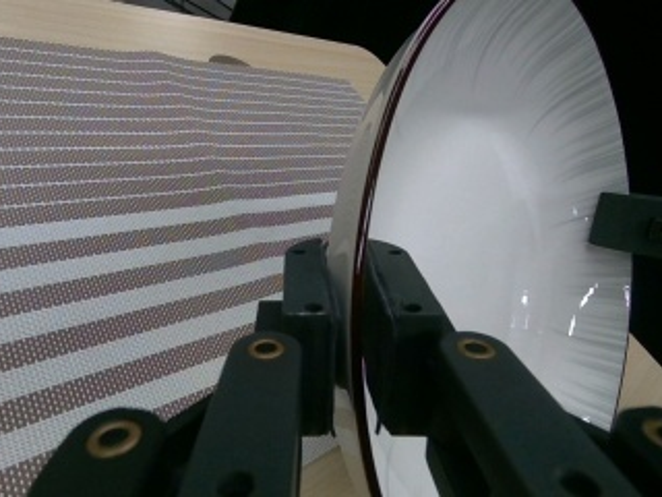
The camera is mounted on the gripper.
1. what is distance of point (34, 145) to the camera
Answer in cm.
Roughly 23.1 centimeters.
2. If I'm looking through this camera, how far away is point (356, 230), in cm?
Roughly 8.8 centimeters from the viewpoint.
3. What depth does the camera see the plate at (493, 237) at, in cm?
It's 19.0 centimeters away.
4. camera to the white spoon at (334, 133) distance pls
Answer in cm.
There isn't a white spoon in this view.
